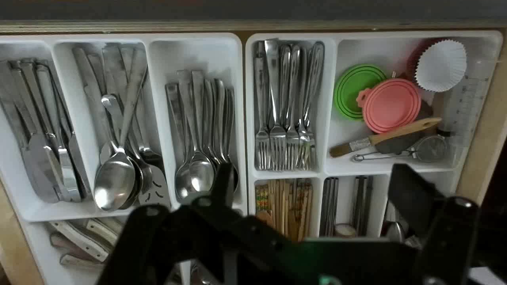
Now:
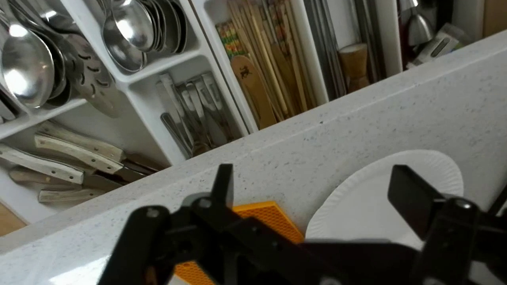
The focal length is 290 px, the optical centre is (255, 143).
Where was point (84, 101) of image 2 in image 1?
hidden
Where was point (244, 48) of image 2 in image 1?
[269, 206]
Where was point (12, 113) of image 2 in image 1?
[80, 196]
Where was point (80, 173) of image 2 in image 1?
[106, 254]
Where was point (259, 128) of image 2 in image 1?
hidden
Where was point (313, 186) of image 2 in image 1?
out of view
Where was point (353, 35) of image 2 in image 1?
[348, 218]
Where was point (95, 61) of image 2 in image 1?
[163, 190]
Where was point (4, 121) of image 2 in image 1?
[70, 200]
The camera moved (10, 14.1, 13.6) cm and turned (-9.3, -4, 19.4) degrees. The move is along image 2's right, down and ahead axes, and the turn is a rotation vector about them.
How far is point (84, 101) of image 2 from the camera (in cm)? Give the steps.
Match in image 1: hidden, so can't triangulate
Estimated depth ≈ 37.1 cm
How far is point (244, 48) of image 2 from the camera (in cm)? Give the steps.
Match in image 1: (269, 206)
Lens distortion: small
Corrected for the turn = (269, 206) rotated by (9.3, 4, -19.4) degrees = (301, 148)
Disparity in y = 148 − 48 = 100 px
Pixels from centre = 148 − 143 = 5 px
Depth = (focal length × move down − pixels from centre × move ahead) / disparity = (290 × 14.1 − 5 × 13.6) / 100 = (4089 − 68) / 100 = 4021 / 100 = 40.2 cm
